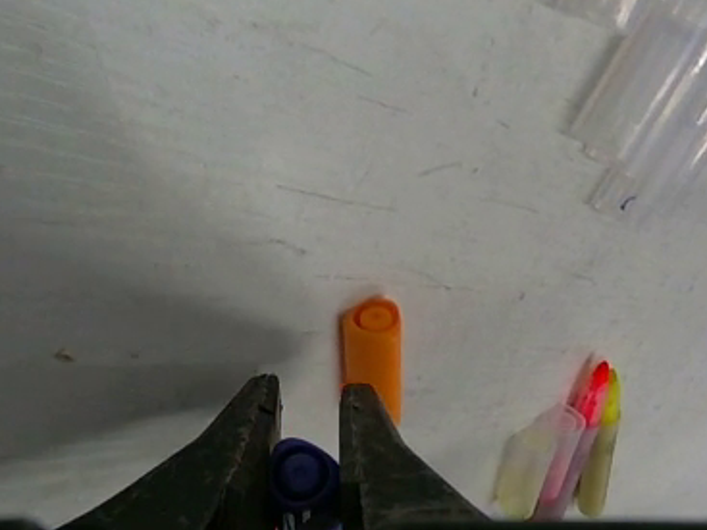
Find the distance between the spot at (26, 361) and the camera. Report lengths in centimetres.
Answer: 11.7 cm
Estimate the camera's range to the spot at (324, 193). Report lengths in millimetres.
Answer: 136 mm
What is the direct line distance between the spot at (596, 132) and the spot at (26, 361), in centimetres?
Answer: 12.9 cm
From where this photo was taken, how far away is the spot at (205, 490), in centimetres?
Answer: 8.8 cm
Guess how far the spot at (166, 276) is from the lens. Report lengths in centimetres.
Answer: 12.5 cm
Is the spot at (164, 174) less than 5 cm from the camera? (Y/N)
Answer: N
